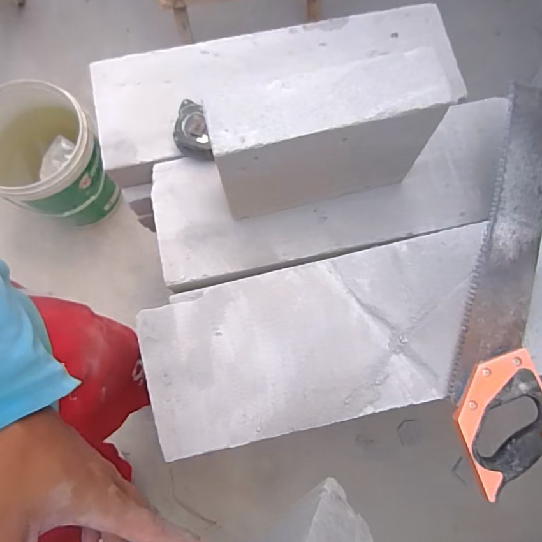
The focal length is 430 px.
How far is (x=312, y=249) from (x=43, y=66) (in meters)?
1.527

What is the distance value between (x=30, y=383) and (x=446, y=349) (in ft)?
1.457

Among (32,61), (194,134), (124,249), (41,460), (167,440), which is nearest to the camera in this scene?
(41,460)

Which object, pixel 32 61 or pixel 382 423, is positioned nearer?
pixel 382 423

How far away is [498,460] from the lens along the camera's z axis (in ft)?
1.608

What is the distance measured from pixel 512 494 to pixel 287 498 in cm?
66.0

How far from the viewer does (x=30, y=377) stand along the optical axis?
28.5 cm

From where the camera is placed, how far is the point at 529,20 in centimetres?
141.2

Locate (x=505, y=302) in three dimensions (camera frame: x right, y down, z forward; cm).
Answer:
(28.5, 3.8, 52.0)

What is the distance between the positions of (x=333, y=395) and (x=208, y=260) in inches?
10.22

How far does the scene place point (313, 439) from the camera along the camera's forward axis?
1275 mm

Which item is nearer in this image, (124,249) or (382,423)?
(382,423)

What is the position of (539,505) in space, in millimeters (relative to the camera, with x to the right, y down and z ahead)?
(749, 657, 1205)

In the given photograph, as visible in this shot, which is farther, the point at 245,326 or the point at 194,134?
the point at 194,134

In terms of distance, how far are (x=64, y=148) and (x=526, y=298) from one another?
107.1 cm

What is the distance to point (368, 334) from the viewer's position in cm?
52.9

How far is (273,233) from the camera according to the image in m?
0.635

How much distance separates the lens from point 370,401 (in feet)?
1.712

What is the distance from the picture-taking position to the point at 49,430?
275mm

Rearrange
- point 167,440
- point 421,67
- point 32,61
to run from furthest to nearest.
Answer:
point 32,61 > point 167,440 > point 421,67

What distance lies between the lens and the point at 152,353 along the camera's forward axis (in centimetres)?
53.6

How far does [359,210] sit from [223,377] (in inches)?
12.30

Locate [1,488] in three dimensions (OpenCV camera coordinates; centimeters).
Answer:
(-15.4, 12.4, 24.5)
